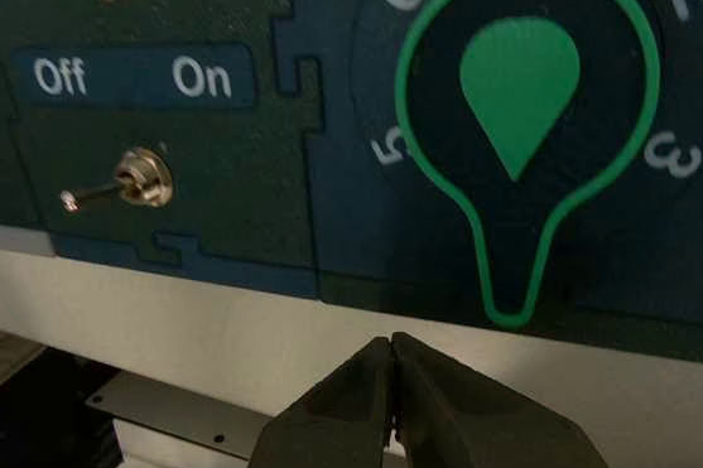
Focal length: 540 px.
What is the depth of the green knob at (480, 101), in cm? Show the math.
True size: about 4.1 cm
Edges: (402, 51), (610, 185)
Apparent size = sqrt((610 - 402)^2 + (185 - 51)^2) = 247 px
Distance = focal length * true size / apparent size = 540 * 4.1 / 247 = 9.0 cm
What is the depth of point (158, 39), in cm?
12.9
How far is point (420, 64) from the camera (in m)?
0.091
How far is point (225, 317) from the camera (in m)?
0.295
